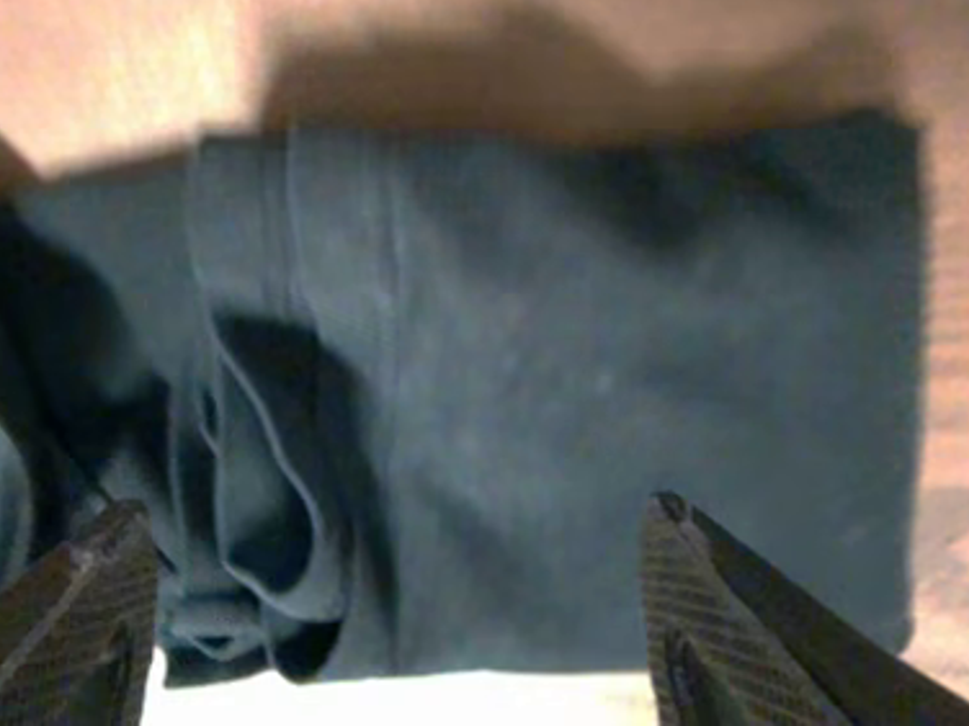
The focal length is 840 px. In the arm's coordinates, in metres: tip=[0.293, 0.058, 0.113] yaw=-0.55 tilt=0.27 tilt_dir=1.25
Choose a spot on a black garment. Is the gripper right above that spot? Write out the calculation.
Black garment: pixel (390, 348)
Going straight down, the gripper lands at: (421, 337)
Error right in the image ≈ -0.007 m
Error up in the image ≈ -0.003 m
Image right, in the arm's axes = (cos(yaw), sin(yaw)) = (cos(-0.55), sin(-0.55)) = (0.853, -0.523)
Image up, in the arm's axes = (-sin(yaw), cos(yaw)) = (0.523, 0.853)
Move = error right * image right + error up * image up = -0.007 * (0.853, -0.523) + (-0.003) * (0.523, 0.853) = (-0.008, 0.001) m
Target = tip + move = (0.293, 0.058) + (-0.008, 0.001) = (0.285, 0.059) m
Distance to move = sqrt((-0.008)^2 + 0.001^2) = 0.008 m
Lined up (within 0.02 m)? 0.008 < 0.02, so yes
